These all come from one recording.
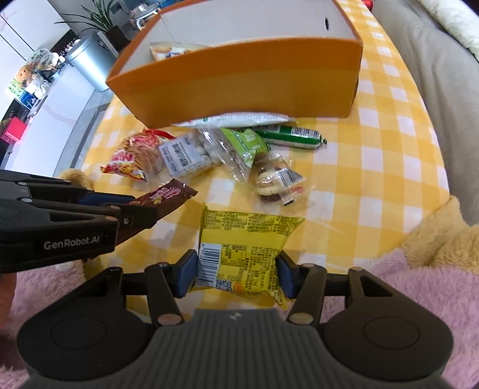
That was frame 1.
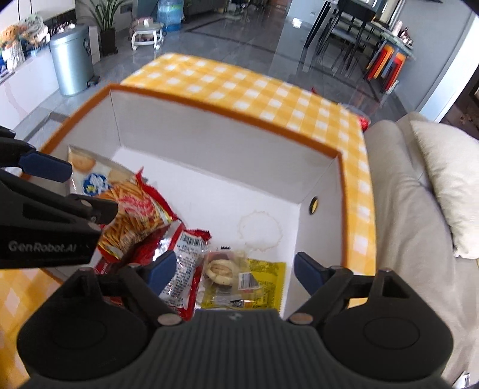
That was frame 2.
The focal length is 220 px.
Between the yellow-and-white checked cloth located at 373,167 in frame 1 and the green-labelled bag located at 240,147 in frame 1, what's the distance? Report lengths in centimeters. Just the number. 15.0
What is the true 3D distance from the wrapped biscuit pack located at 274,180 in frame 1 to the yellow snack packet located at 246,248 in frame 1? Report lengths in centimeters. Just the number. 9.3
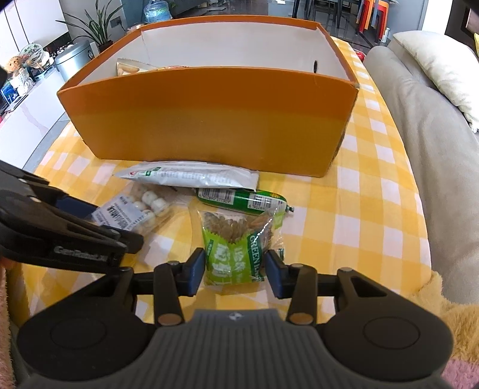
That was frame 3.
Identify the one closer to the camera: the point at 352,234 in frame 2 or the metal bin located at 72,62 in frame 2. point at 352,234 in frame 2
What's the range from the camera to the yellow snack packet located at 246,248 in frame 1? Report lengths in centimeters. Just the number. 12.7
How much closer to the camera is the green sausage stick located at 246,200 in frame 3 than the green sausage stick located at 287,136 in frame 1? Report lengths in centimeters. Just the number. 4.3
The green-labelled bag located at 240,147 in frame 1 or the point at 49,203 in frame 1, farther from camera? green-labelled bag located at 240,147 in frame 1
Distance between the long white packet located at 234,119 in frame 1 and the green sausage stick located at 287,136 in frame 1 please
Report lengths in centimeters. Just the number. 6.0
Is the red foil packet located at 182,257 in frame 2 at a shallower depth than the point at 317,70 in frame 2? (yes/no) yes
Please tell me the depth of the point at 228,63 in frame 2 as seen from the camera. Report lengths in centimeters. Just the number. 142.6
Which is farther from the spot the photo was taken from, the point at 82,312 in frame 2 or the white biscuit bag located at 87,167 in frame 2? white biscuit bag located at 87,167 in frame 2
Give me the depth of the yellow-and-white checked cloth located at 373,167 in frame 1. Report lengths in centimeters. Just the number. 21.4
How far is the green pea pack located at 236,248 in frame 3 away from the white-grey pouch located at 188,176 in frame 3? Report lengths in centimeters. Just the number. 7.9
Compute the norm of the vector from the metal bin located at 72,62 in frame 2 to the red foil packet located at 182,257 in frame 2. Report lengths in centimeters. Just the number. 131.3
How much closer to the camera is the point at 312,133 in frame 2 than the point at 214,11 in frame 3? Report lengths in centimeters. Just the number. 183.1
